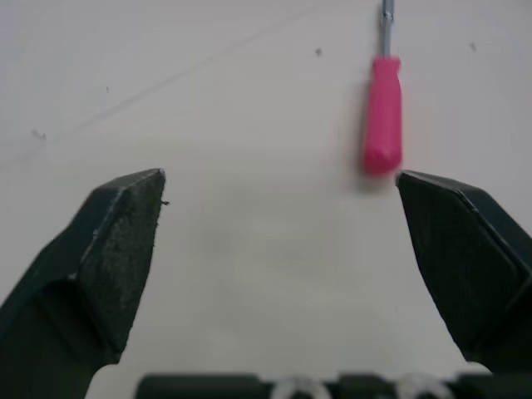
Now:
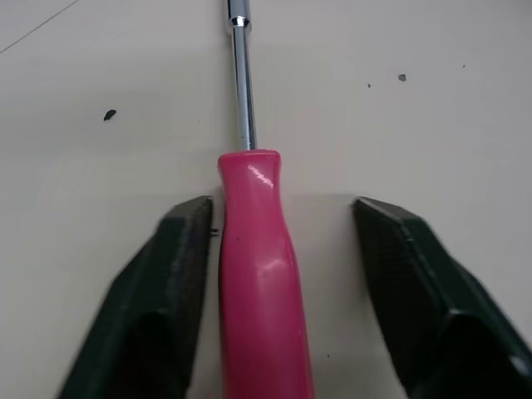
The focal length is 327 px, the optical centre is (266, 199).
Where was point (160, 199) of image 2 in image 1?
[346, 103]
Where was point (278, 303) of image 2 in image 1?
[400, 128]
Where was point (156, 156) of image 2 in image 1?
[344, 91]
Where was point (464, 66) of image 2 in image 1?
[518, 66]
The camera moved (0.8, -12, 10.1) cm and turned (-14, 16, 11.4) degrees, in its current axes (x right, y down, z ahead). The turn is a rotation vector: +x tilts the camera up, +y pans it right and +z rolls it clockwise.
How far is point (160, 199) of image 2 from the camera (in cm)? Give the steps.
Match in image 1: (346, 103)
Lens distortion: small
Without the rotation = (346, 103) rotated by (14, -16, -11.4) degrees = (226, 4)
Parallax in y = 4 - 199 = -195 px
Pixels from centre = 4 - 199 = -195 px
Depth = (focal length × move down - pixels from centre × move ahead) / parallax = (327 × (-12) - (-195) × 10.1) / (-195) = (-3924 - (-1969.5)) / (-195) = -1954.5 / (-195) = 10.0 cm
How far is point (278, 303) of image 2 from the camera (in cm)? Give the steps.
Match in image 1: (400, 128)
Lens distortion: small
Without the rotation = (400, 128) rotated by (14, -16, -11.4) degrees = (285, 28)
Parallax in y = 28 - 303 = -275 px
Pixels from centre = 28 - 199 = -171 px
Depth = (focal length × move down - pixels from centre × move ahead) / parallax = (327 × (-12) - (-171) × 10.1) / (-275) = (-3924 - (-1727.1)) / (-275) = -2196.9 / (-275) = 8.0 cm
